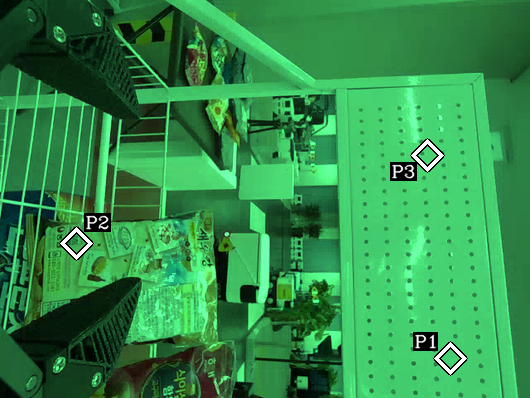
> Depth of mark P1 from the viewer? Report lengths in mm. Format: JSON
{"answer_mm": 387}
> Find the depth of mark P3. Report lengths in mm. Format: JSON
{"answer_mm": 421}
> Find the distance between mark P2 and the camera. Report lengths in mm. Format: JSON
{"answer_mm": 362}
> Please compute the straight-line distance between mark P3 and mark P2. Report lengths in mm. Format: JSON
{"answer_mm": 438}
